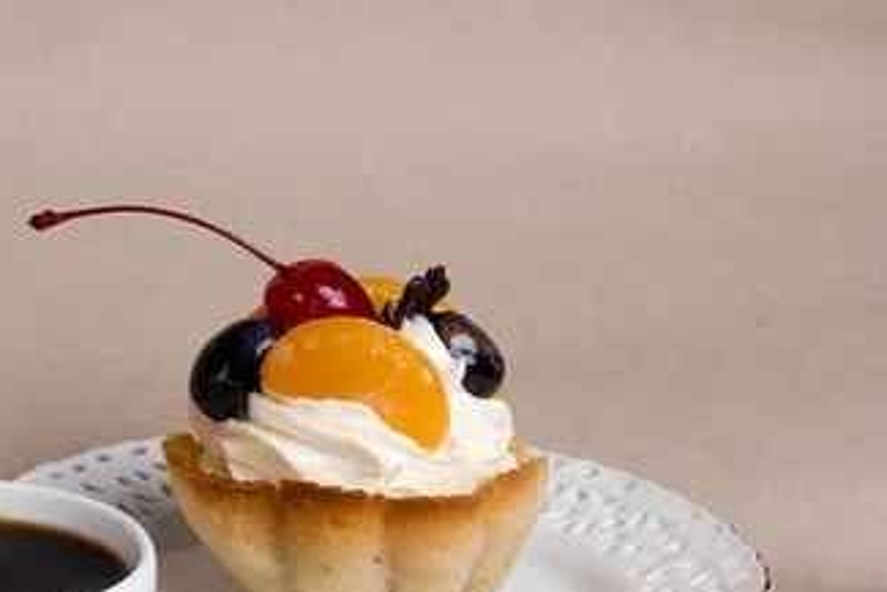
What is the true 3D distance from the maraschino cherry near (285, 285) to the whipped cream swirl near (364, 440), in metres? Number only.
0.045

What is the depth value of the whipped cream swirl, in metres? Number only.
0.700

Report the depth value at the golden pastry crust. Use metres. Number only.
0.709

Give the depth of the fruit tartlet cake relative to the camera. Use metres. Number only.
0.704

